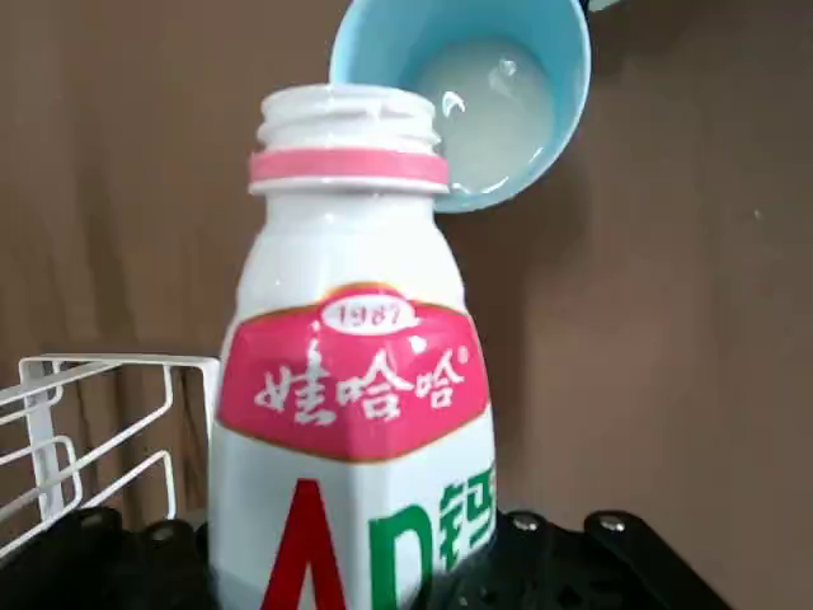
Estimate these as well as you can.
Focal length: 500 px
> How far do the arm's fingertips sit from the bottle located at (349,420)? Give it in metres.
0.080
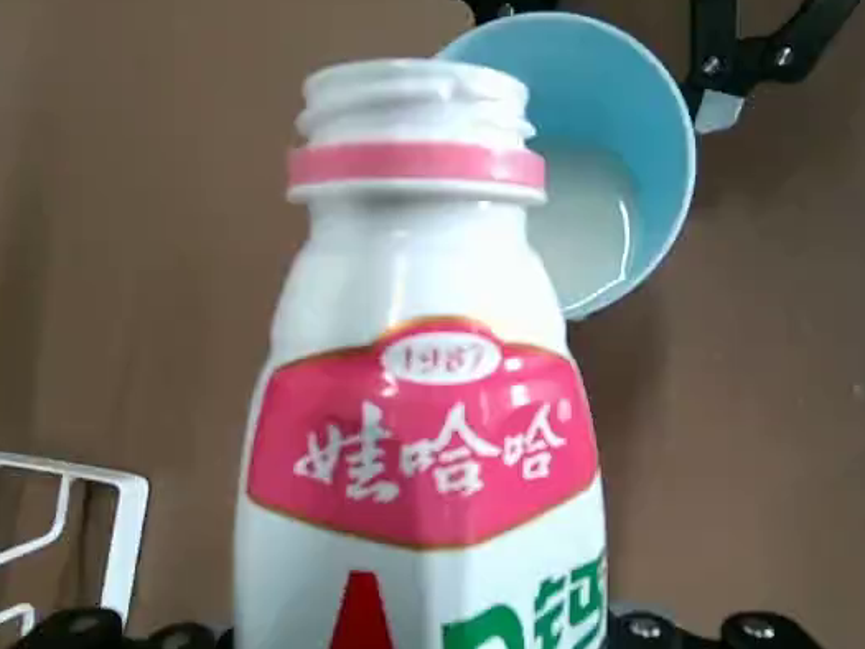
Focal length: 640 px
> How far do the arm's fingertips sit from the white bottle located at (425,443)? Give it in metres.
0.084
